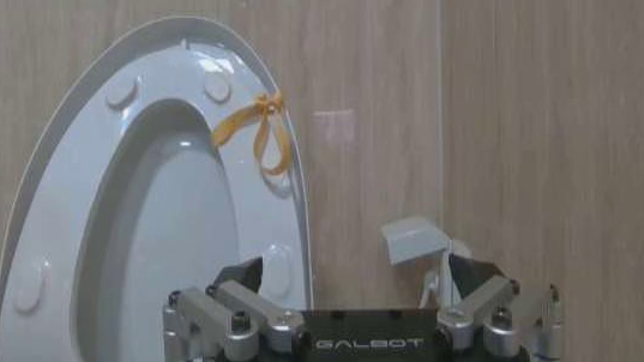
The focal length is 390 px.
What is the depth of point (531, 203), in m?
0.492
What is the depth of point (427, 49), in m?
0.830
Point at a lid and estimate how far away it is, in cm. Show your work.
Position in the image: (160, 251)
Edges: (8, 224), (307, 224)
Size in the image = 307 − 8 = 299 px
Real size ≈ 38.0 cm
Distance from the camera = focal length × real size / size in the image = 390 × 38.0 / 299 = 49.6 cm
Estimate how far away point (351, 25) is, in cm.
83.1
